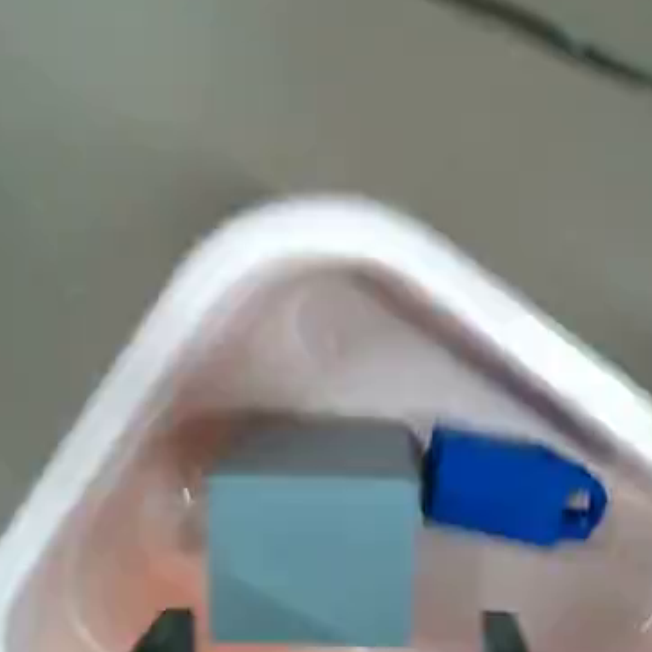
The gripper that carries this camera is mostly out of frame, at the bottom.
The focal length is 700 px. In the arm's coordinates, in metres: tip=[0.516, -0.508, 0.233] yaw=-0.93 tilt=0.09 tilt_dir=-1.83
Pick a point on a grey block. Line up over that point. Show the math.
Grey block: at (312, 530)
Going straight down, the gripper lands at: (345, 478)
Error right in the picture: about -0.014 m
Error up in the picture: about -0.020 m
Picture right, in the arm's axes = (cos(yaw), sin(yaw)) = (cos(-0.93), sin(-0.93)) = (0.598, -0.802)
Picture up, in the arm's axes = (-sin(yaw), cos(yaw)) = (0.802, 0.598)
Move = error right * picture right + error up * picture up = -0.014 * (0.598, -0.802) + (-0.020) * (0.802, 0.598) = (-0.024, -0.001) m
New position = tip + move = (0.516, -0.508) + (-0.024, -0.001) = (0.492, -0.509) m
Distance to move = sqrt((-0.024)^2 + (-0.001)^2) = 0.024 m
Already lined up (within 0.02 m)? 0.024 >= 0.02, so no
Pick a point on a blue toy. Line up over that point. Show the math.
Blue toy: at (516, 490)
Going straight down, the gripper lands at: (345, 478)
Error right in the picture: about 0.081 m
Error up in the picture: about -0.025 m
Picture right, in the arm's axes = (cos(yaw), sin(yaw)) = (cos(-0.93), sin(-0.93)) = (0.598, -0.802)
Picture up, in the arm's axes = (-sin(yaw), cos(yaw)) = (0.802, 0.598)
Move = error right * picture right + error up * picture up = 0.081 * (0.598, -0.802) + (-0.025) * (0.802, 0.598) = (0.028, -0.080) m
New position = tip + move = (0.516, -0.508) + (0.028, -0.080) = (0.544, -0.588) m
Distance to move = sqrt(0.028^2 + (-0.080)^2) = 0.085 m
Already lined up (within 0.02 m)? 0.085 >= 0.02, so no
